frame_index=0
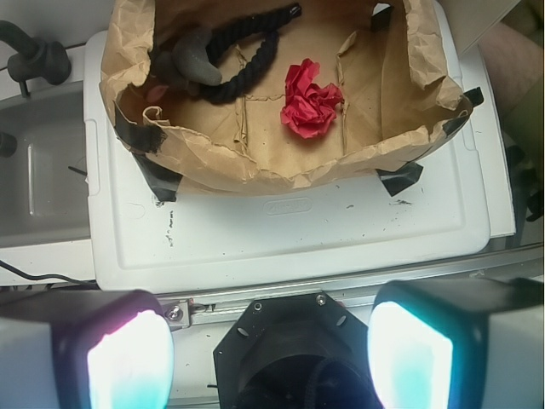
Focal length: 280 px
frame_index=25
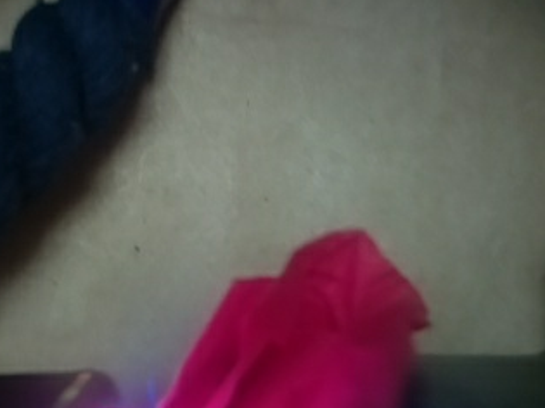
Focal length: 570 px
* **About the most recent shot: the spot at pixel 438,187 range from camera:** 8.5 cm.
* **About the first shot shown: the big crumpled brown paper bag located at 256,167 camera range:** 15.0 cm.
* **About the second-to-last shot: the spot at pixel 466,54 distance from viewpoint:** 28.1 cm.
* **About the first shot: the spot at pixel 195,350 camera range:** 28.1 cm.
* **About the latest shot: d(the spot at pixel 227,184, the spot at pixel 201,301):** 1.7 cm.
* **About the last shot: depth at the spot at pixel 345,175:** 8.3 cm.
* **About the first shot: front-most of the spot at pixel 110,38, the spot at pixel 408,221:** The spot at pixel 110,38.
